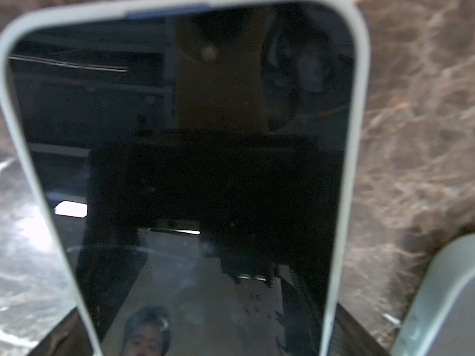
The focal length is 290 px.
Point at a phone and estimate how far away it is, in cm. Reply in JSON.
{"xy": [183, 105], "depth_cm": 6.9}
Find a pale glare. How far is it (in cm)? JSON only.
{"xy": [75, 209], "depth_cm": 8.0}
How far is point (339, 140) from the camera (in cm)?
7.3
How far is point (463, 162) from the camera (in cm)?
7.9
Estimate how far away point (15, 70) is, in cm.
6.6
